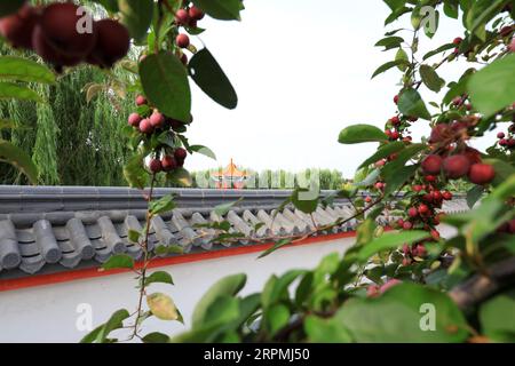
the yellowing leaf at (163, 307) width across: 2.9 centimetres
est. distance the yellowing leaf at (163, 307) to the green leaf at (404, 317): 45.2 centimetres
the cluster of red berries at (159, 127) span: 9.0 centimetres
